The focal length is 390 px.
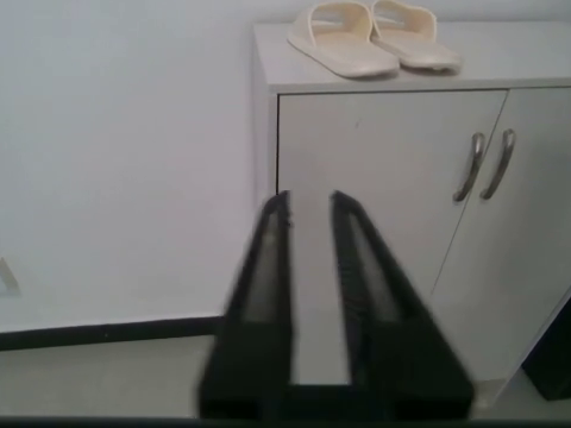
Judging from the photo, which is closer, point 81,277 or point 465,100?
point 465,100

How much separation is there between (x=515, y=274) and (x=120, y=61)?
65.8 cm

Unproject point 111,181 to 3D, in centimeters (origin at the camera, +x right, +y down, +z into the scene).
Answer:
(-30.6, -5.8, 67.5)

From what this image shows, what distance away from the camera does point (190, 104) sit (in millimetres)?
620

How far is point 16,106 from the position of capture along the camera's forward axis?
583 millimetres

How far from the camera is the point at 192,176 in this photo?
690 mm

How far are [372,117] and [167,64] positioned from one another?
358mm

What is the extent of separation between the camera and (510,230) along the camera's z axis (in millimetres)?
508

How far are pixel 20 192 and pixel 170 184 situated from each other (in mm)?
256

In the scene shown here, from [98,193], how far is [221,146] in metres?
0.238

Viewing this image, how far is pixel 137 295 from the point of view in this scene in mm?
845

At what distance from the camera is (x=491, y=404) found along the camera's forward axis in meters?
0.836

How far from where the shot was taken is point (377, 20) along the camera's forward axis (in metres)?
0.440

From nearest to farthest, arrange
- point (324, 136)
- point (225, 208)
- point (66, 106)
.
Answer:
point (324, 136)
point (66, 106)
point (225, 208)

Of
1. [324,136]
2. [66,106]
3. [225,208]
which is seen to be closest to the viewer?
[324,136]

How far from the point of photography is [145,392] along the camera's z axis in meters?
0.838

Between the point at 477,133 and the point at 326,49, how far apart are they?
0.182 meters

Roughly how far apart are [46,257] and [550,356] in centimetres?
104.5

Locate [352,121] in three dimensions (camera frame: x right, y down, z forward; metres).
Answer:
(0.065, -0.090, 0.378)

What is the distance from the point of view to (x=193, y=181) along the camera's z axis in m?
0.697

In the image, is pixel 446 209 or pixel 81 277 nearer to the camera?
pixel 446 209

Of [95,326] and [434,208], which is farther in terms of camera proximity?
[95,326]

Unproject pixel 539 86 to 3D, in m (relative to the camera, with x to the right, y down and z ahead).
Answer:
(0.256, -0.129, 0.393)
